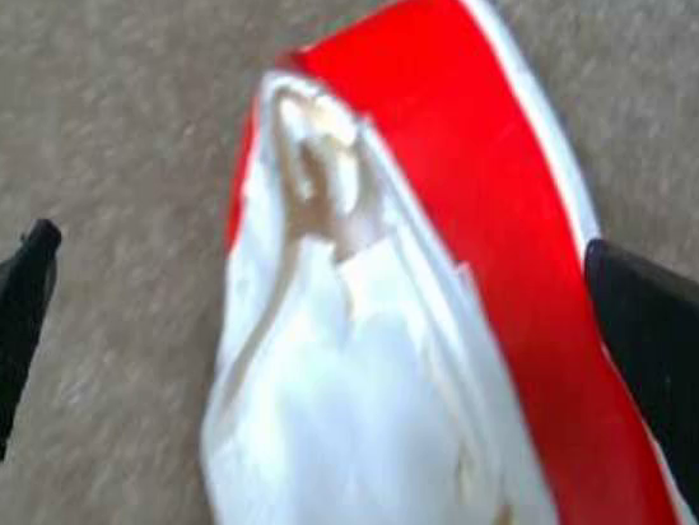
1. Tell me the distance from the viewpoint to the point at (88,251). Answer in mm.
157 millimetres.
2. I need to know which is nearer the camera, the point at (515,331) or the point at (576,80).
The point at (515,331).
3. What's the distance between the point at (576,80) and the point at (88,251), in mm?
139 millimetres.
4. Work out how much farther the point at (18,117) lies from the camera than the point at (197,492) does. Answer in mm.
23 millimetres.
